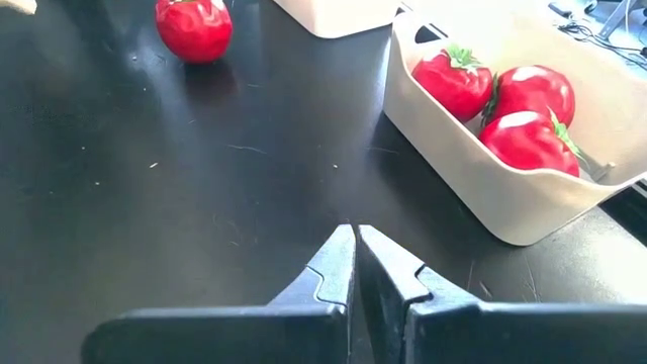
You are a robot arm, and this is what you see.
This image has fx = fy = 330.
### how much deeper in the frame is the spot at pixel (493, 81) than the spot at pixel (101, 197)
by 44 millimetres

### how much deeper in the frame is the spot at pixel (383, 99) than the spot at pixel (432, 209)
by 54 millimetres

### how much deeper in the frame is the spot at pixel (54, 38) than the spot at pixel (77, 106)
by 59 millimetres

